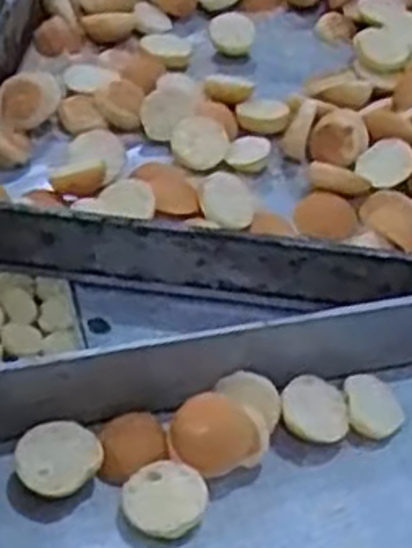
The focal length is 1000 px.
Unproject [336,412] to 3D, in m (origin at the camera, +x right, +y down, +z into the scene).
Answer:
(0.072, 0.077, 0.559)

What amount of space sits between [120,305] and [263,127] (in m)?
0.194

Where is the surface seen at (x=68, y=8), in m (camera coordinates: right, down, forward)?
(-0.114, -0.221, 0.824)

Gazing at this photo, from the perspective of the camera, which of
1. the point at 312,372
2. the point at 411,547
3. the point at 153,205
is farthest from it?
the point at 153,205

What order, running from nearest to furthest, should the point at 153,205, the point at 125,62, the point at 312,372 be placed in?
the point at 312,372
the point at 153,205
the point at 125,62

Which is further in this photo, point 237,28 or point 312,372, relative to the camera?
point 237,28

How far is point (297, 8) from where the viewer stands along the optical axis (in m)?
0.876

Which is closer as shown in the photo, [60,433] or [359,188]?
[60,433]

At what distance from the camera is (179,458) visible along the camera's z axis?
524 mm

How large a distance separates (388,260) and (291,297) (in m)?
0.063

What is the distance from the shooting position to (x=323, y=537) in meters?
0.516

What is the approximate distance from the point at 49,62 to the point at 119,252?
25.3cm

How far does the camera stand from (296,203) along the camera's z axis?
2.304 ft

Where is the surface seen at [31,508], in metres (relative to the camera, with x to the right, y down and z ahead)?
(-0.088, 0.118, 0.513)

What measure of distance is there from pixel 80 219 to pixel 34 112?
0.175 m

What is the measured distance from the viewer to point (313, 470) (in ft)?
1.775

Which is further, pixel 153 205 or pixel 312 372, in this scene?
pixel 153 205

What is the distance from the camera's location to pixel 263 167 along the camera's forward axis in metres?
0.715

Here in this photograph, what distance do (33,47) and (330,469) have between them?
0.437 metres

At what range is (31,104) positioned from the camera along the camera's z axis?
0.726 metres

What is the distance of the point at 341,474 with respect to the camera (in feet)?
1.774

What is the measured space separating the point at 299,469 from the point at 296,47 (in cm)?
40.7

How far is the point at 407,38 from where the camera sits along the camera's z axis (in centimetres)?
78.3
